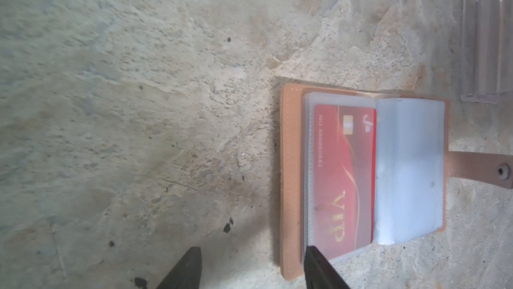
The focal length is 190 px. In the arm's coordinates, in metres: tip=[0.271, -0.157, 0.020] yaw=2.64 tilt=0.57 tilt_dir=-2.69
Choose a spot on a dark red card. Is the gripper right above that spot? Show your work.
Dark red card: pixel (344, 133)
Spot straight below the gripper: (244, 242)
Error right in the image ≈ 0.061 m
Error up in the image ≈ 0.056 m
Image right, in the arm's axes = (cos(yaw), sin(yaw)) = (cos(2.64), sin(2.64)) = (-0.877, 0.481)
Image up, in the arm's axes = (-sin(yaw), cos(yaw)) = (-0.481, -0.877)
Move = error right * image right + error up * image up = 0.061 * (-0.877, 0.481) + 0.056 * (-0.481, -0.877) = (-0.080, -0.020) m
Target = tip + move = (0.271, -0.157) + (-0.080, -0.020) = (0.191, -0.177) m
Distance to move = sqrt((-0.080)^2 + (-0.020)^2) = 0.082 m
Lined up (within 0.02 m)? 0.082 >= 0.02, so no
